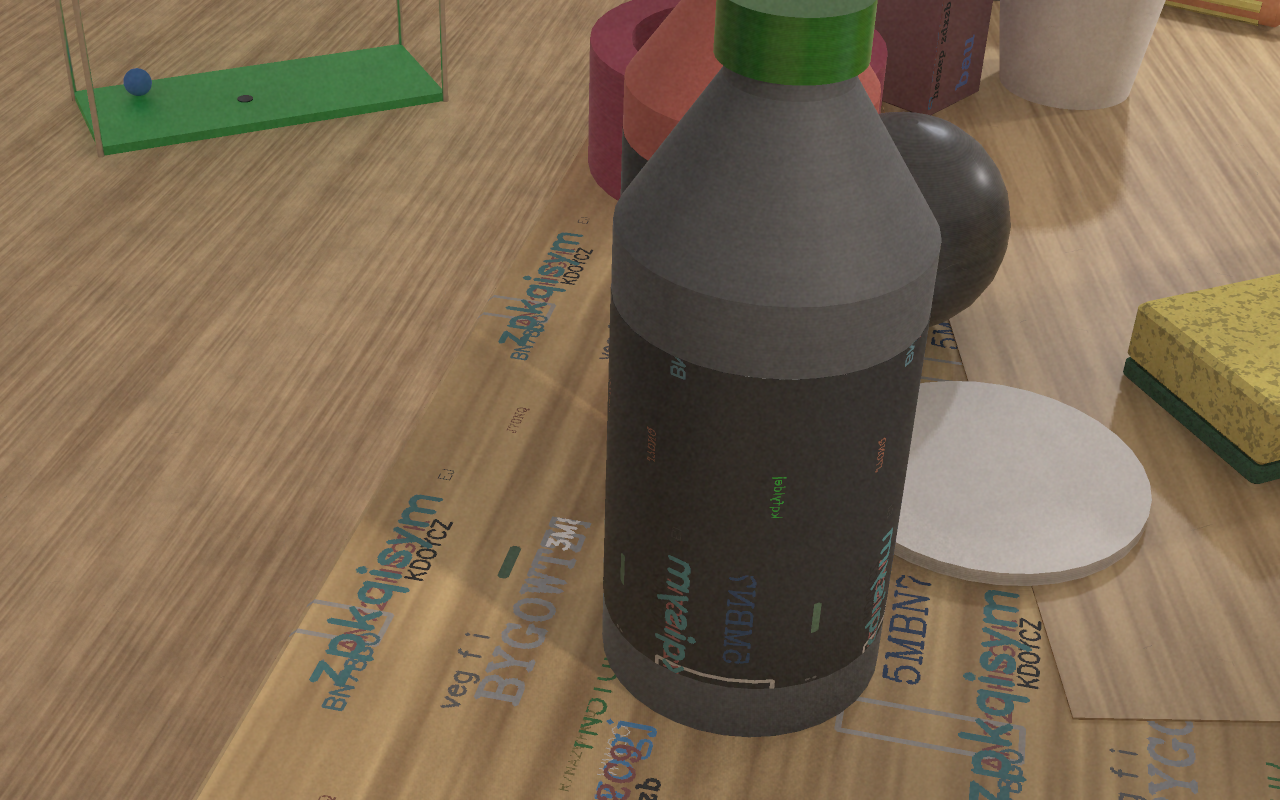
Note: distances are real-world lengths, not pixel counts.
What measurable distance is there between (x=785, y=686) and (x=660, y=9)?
12.61 inches

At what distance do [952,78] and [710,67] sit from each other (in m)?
0.274

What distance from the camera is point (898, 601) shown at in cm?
41.1

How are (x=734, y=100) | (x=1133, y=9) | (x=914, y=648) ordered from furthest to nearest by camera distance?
(x=1133, y=9), (x=914, y=648), (x=734, y=100)

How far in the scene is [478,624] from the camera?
39.9 cm

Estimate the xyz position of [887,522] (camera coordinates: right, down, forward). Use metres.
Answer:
(0.053, 0.026, 0.355)

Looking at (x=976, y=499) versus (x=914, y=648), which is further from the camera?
(x=976, y=499)

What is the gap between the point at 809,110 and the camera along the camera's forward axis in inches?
12.07

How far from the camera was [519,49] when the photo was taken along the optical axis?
2.634m

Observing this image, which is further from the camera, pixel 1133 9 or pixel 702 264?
pixel 1133 9

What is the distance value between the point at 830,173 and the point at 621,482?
0.086 metres

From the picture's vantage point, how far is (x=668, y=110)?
1.331 feet

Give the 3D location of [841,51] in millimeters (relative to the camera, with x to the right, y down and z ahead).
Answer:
(37, -64, 301)

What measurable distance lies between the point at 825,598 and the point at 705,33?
143mm

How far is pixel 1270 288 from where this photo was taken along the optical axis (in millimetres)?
494

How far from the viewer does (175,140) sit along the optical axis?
2.310 metres

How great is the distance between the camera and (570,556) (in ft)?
1.383
